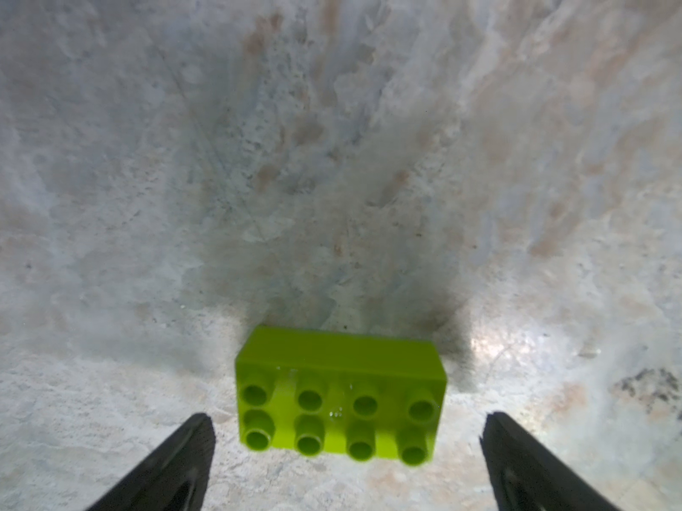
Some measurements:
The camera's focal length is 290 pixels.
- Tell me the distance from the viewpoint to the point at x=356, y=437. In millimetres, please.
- 91 mm
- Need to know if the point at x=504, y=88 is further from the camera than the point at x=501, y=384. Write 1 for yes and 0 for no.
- 0
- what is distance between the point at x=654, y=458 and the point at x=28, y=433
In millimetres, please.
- 265 mm
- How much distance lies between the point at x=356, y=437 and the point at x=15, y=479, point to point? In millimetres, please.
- 177 mm
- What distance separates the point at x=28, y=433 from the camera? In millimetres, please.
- 131 mm
